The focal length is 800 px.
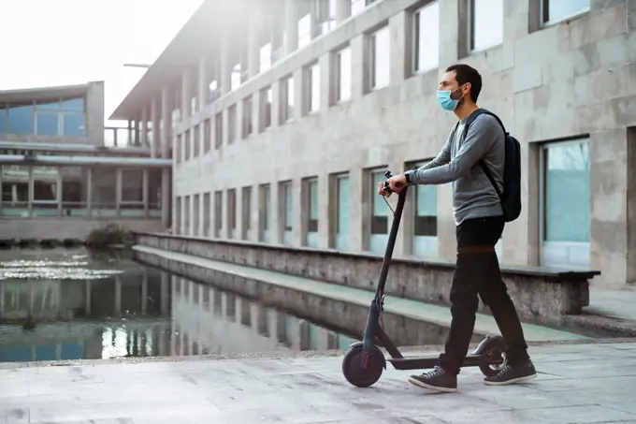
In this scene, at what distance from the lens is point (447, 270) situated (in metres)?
12.3

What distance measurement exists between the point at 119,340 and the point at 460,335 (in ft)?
21.4

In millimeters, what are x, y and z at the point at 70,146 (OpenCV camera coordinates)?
(-18177, -4810, 58688)

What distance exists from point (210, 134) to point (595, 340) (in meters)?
35.3

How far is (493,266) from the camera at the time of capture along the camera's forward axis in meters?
4.91

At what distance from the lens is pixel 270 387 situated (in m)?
5.06

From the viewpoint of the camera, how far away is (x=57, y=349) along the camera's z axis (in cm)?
941

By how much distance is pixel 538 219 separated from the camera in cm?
1539

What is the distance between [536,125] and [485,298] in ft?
35.5

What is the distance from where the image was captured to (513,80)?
52.1 feet

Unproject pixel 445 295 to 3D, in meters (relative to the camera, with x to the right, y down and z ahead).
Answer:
(1.97, 1.29, 12.34)

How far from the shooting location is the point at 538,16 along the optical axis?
15570 millimetres

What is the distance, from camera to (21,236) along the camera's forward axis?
170ft

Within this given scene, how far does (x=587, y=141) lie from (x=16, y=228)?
44.8 meters

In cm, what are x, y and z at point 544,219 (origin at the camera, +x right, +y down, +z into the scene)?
(437, 14, 1538)

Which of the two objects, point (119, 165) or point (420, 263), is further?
point (119, 165)

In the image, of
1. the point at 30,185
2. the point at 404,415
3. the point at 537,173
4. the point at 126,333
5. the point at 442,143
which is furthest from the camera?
the point at 30,185

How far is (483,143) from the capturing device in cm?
478

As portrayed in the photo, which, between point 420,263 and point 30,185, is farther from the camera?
point 30,185

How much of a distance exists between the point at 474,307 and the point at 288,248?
51.0ft

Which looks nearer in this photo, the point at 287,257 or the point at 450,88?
the point at 450,88

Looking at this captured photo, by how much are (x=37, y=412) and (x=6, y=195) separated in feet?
175

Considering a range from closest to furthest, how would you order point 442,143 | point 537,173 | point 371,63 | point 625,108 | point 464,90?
point 464,90
point 625,108
point 537,173
point 442,143
point 371,63
